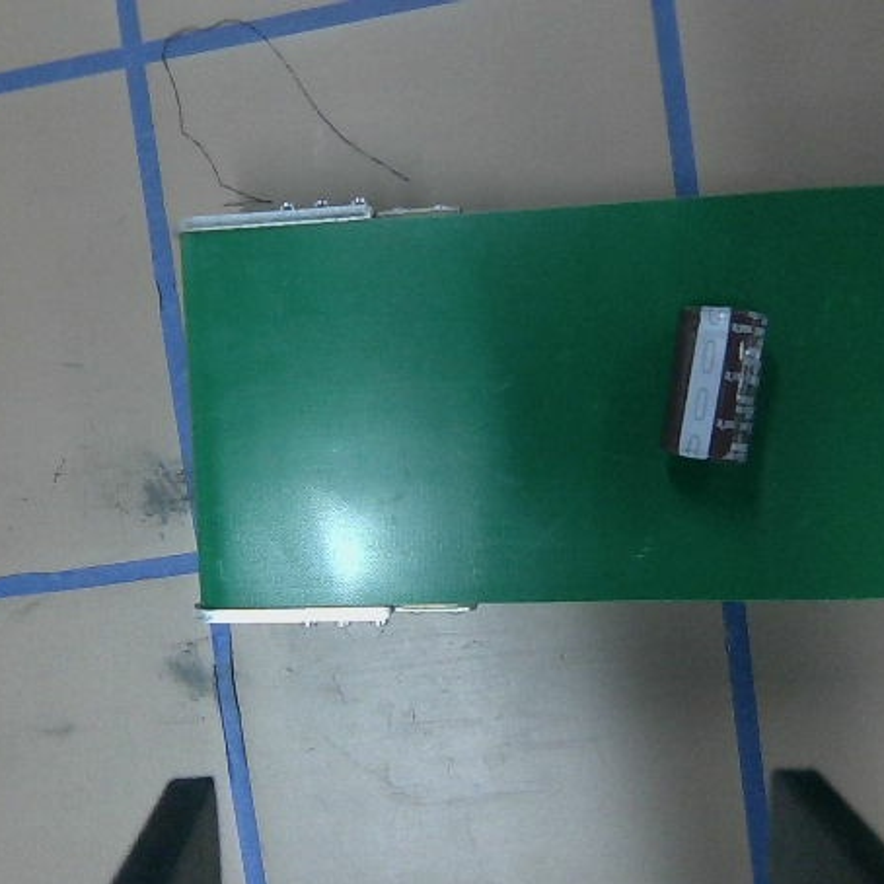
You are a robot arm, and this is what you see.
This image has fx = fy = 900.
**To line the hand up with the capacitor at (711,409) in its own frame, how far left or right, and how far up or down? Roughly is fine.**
right by 9 centimetres, then up by 6 centimetres

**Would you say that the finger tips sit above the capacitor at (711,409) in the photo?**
no

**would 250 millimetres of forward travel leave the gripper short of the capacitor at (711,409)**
no

